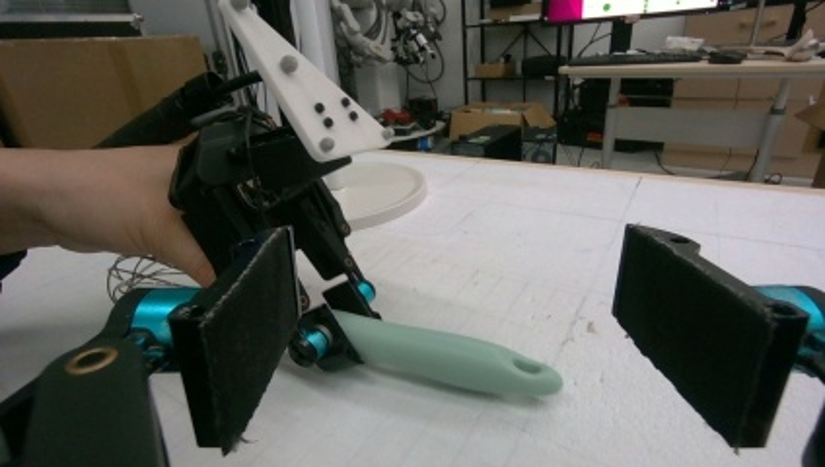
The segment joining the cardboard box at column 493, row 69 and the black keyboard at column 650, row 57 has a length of 1.639 m.
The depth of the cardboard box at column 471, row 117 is 2.493 m.
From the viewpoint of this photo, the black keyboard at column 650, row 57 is 1.416 m away.
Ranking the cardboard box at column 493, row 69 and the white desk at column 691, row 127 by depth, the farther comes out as the cardboard box.
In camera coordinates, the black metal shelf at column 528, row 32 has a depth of 2.836 m.
